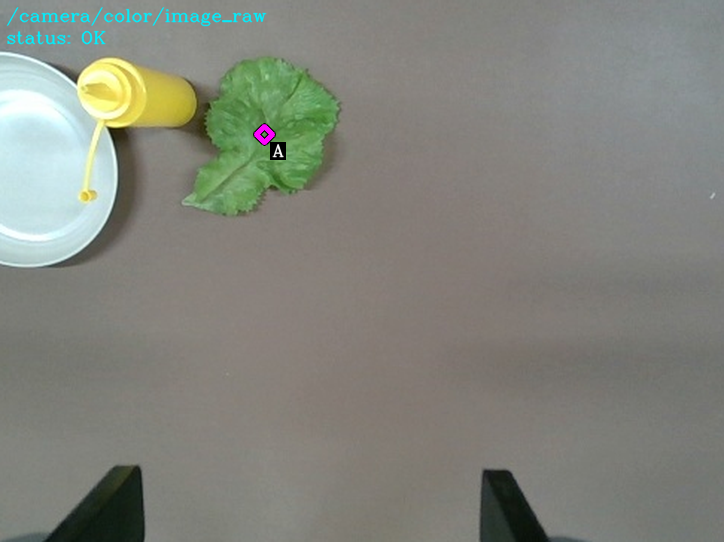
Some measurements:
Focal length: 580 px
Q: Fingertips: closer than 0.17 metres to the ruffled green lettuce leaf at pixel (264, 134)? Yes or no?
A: No
